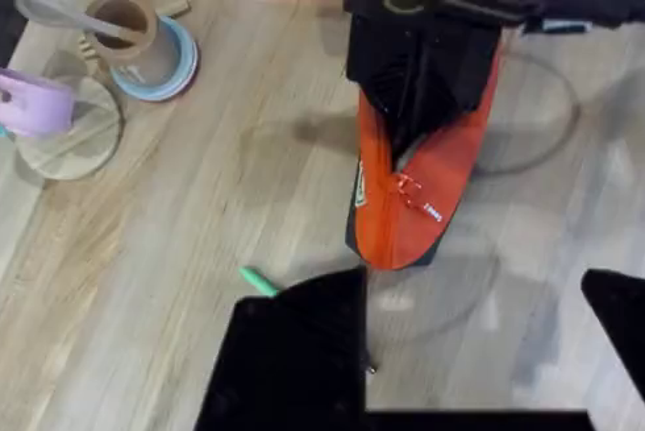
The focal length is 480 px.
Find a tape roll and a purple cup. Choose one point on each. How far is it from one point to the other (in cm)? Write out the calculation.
Tape roll: pixel (149, 54), depth ≈ 39.7 cm
Purple cup: pixel (16, 98), depth ≈ 33.4 cm
Difference in the image plane ≈ 8.4 cm
Depth difference = 39.7 − 33.4 = 6.3 cm
Total distance = √(difference in the image plane² + depth difference²) = √(8.4² + 6.3²) = 10.5 cm
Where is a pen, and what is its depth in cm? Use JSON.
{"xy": [259, 280], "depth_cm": 41.4}
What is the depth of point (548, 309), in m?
0.401
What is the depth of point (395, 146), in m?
0.344
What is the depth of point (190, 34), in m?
0.456
